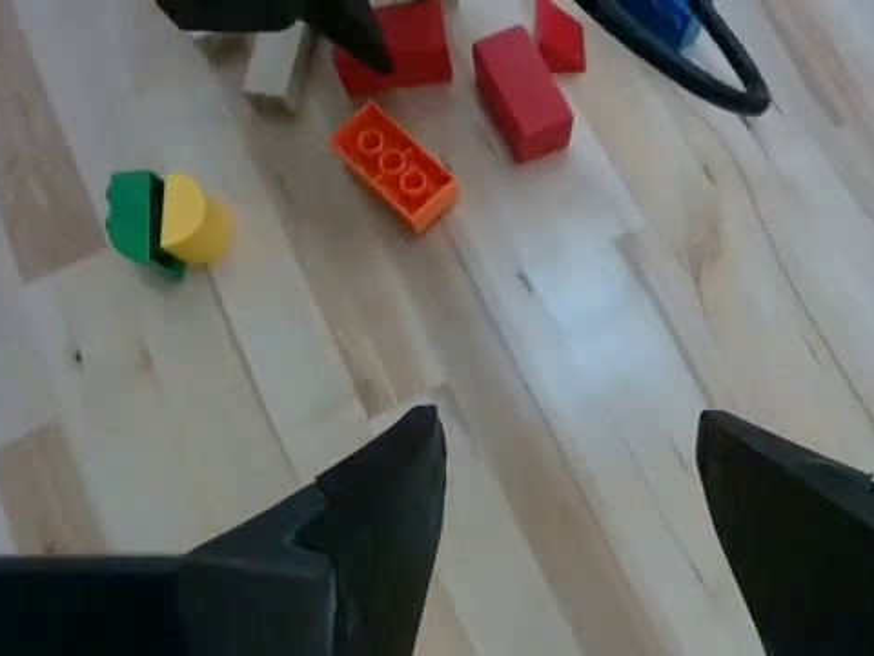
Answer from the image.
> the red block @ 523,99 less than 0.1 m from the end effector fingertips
No
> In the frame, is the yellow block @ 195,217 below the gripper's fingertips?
No
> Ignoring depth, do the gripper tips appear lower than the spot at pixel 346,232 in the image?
Yes
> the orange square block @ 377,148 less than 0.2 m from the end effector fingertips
No
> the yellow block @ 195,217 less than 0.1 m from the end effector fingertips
No
